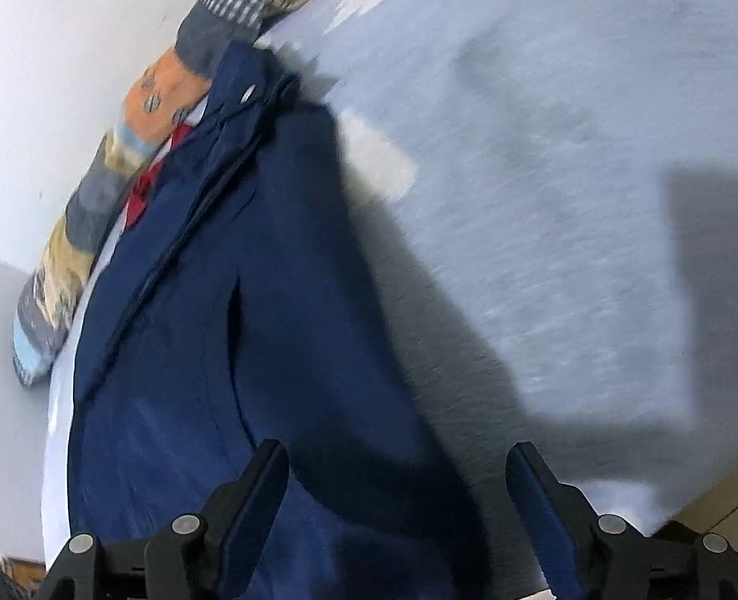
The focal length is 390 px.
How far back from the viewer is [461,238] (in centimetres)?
14.9

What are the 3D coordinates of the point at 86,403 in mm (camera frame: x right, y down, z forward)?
(-398, 130, 425)

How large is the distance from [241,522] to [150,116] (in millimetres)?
775

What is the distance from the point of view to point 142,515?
239 millimetres

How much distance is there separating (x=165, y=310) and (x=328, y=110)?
0.690ft

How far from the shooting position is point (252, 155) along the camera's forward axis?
0.280 m

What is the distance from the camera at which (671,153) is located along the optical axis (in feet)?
0.346

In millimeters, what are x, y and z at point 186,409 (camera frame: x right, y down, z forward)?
(-101, 57, 191)

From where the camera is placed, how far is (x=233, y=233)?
25.5 cm

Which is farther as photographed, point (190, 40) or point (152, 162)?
point (152, 162)

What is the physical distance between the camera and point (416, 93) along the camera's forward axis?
19.8 centimetres

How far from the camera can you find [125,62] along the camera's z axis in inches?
34.39

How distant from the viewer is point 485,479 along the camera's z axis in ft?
0.393

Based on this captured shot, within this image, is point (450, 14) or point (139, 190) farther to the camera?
point (139, 190)

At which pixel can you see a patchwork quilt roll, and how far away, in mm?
[143,119], 604 mm

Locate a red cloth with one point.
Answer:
(146, 188)

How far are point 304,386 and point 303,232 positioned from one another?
0.247 feet

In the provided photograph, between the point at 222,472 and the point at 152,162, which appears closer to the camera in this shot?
the point at 222,472

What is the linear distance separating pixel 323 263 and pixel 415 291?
43 mm
